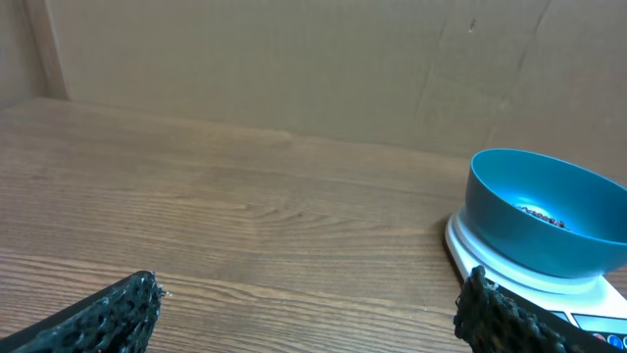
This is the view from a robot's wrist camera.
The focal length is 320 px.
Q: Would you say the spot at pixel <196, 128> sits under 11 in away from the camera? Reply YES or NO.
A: NO.
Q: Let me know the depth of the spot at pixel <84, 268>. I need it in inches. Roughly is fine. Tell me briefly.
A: The distance between the lens and the spot at pixel <84, 268> is 11 in.
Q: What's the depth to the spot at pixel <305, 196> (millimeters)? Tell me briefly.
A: Looking through the camera, the spot at pixel <305, 196> is about 435 mm away.
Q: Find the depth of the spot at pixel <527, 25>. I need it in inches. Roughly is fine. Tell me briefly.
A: Relative to the camera, the spot at pixel <527, 25> sits at a depth of 20 in.
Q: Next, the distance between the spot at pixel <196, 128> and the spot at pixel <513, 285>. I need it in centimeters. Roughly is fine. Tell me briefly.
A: From the spot at pixel <196, 128> to the spot at pixel <513, 285> it is 53 cm.
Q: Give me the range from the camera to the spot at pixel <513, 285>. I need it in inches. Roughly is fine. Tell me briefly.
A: Relative to the camera, the spot at pixel <513, 285> sits at a depth of 12 in.
